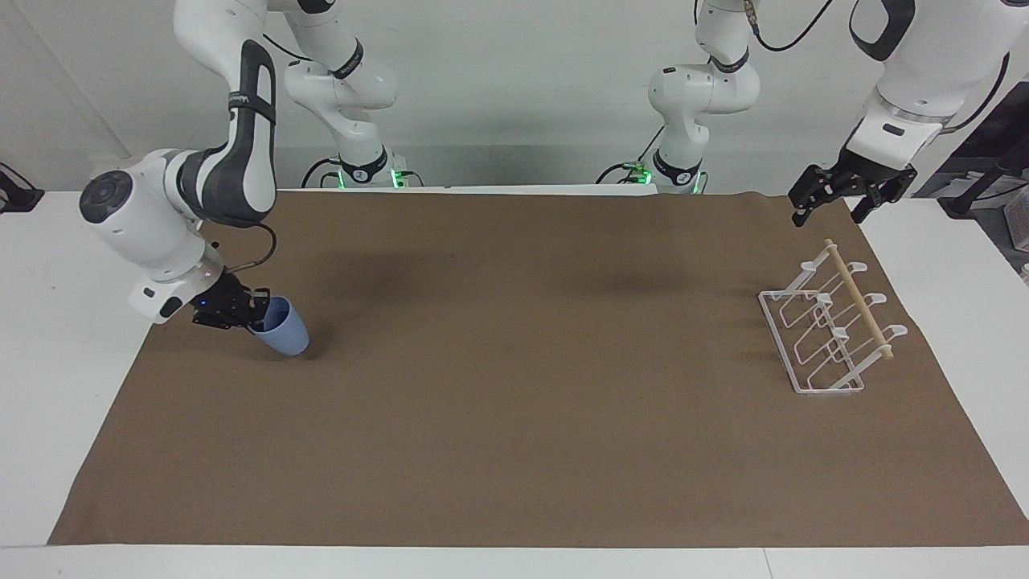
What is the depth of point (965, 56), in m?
0.491
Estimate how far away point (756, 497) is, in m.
0.830
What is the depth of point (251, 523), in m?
0.796
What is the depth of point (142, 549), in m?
0.770
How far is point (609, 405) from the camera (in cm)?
92.3
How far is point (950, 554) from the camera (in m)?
0.791
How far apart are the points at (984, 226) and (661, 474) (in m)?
1.082
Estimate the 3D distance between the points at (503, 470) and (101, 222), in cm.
66.6
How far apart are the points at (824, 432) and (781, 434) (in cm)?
8.0
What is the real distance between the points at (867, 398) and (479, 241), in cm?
84.5
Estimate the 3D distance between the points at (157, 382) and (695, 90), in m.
1.256
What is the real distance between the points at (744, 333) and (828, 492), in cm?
31.6
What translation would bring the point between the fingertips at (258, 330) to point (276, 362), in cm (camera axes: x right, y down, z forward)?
-0.2, 6.9, 7.4
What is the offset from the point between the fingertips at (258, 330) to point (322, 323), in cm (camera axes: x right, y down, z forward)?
6.6, -0.3, 12.7
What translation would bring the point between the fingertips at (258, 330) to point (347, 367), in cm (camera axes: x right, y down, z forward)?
13.7, 7.8, 7.1
